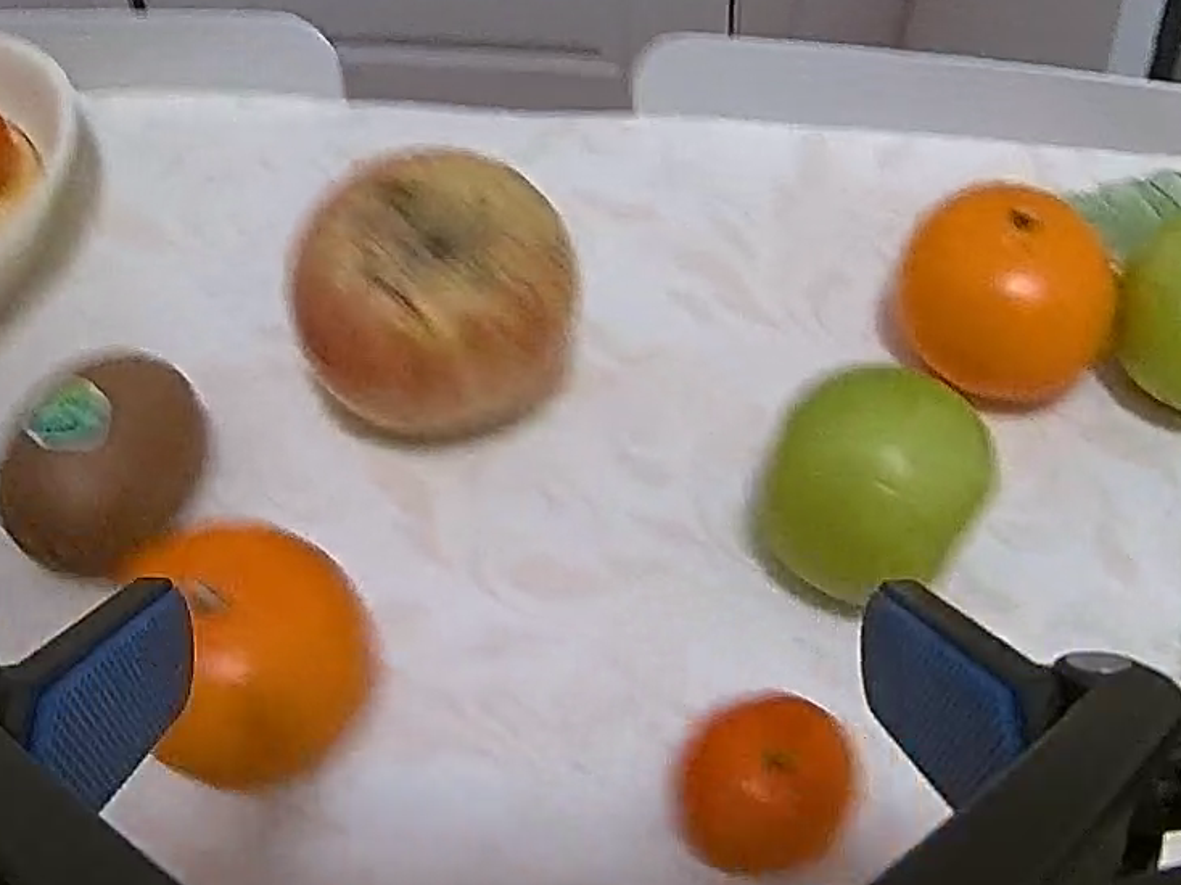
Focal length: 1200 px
(1) Panning which way, left or right, would be a mistake if you want the large glossy orange at 264,660 centred in the shot?
Solution: right
(2) Would a computed width ratio of the big blotchy red-yellow apple at 436,290 over the tiny orange tangerine at 766,781 above one be a mistake?
Solution: no
(3) Which half of a mirrored copy of this photo contains the round green apple at 879,478, left or right?
Solution: left
(4) If the large glossy orange at 264,660 were turned to face away from the tiny orange tangerine at 766,781, which way would it face in the image, right or left?
Solution: left
(5) Does the tiny orange tangerine at 766,781 sit sideways between the big blotchy red-yellow apple at 436,290 and the image's left edge?
Solution: no
(6) If a lidar swept both from the same distance, which of the big blotchy red-yellow apple at 436,290 or the tiny orange tangerine at 766,781 would it hit with more beams?
Solution: the big blotchy red-yellow apple
